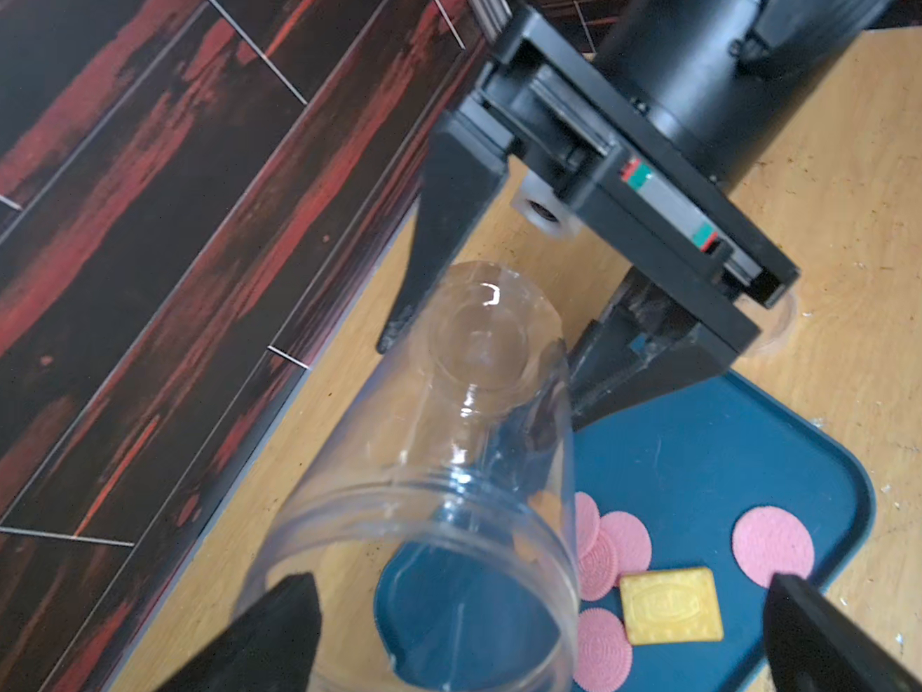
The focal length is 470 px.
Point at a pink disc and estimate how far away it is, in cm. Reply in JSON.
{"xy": [770, 540], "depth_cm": 27.2}
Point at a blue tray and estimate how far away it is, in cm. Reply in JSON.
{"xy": [709, 452], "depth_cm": 30.9}
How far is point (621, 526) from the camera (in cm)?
30.7
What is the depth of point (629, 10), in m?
0.125
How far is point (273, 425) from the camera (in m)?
0.521
